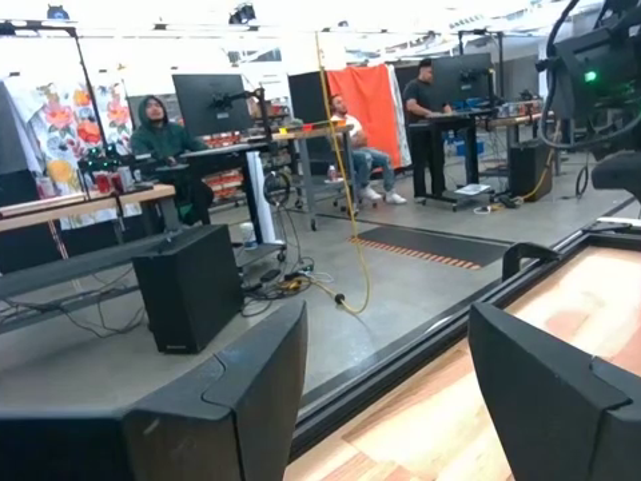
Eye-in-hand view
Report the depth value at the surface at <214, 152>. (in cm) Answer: 308.3 centimeters.
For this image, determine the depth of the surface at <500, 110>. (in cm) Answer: 368.0 centimeters.
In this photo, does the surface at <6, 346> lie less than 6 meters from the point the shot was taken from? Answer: Yes.
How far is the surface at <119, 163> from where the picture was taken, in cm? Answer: 270.4 centimeters.
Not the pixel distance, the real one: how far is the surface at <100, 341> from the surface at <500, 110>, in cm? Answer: 353.6 centimeters.
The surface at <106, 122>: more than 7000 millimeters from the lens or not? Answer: No.
